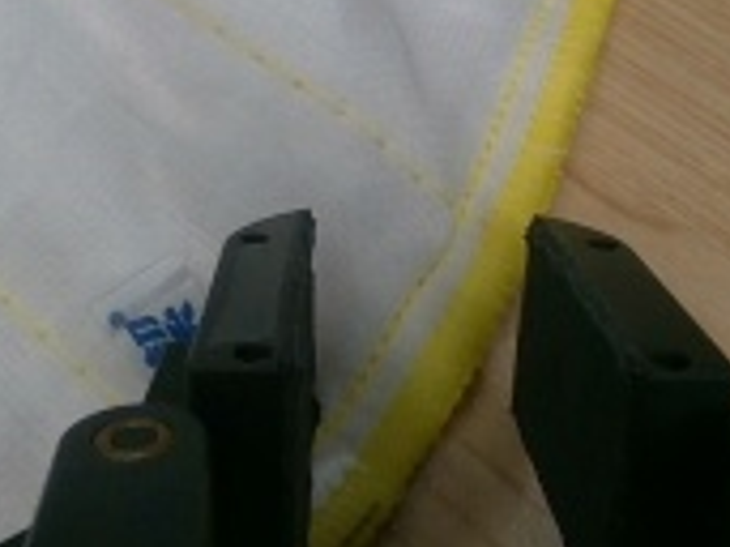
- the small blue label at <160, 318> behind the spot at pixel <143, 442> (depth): 3.3 centimeters
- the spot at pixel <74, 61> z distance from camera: 12.7 centimeters
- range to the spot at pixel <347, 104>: 13.0 centimeters
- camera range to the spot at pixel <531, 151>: 13.1 centimeters
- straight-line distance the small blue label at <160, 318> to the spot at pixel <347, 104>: 4.5 centimeters
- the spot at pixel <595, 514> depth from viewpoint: 7.7 centimeters
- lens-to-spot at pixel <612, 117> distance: 13.6 centimeters
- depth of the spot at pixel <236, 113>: 12.7 centimeters
